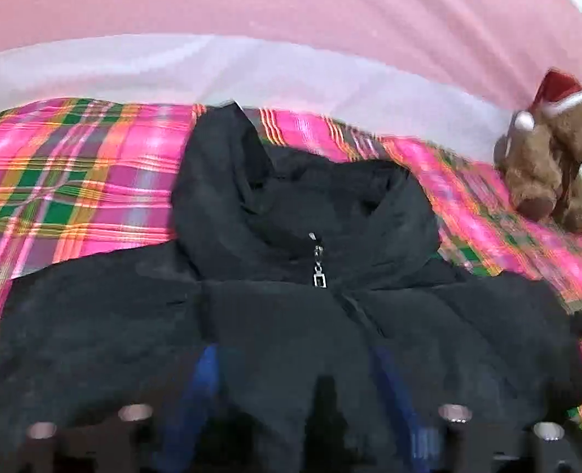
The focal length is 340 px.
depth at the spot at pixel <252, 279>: 26.7 cm
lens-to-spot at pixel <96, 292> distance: 18.6 cm
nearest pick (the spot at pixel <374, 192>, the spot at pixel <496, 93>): The spot at pixel <374, 192>
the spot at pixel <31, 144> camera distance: 39.8 cm
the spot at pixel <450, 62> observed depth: 66.7 cm
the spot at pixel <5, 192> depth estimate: 31.0 cm
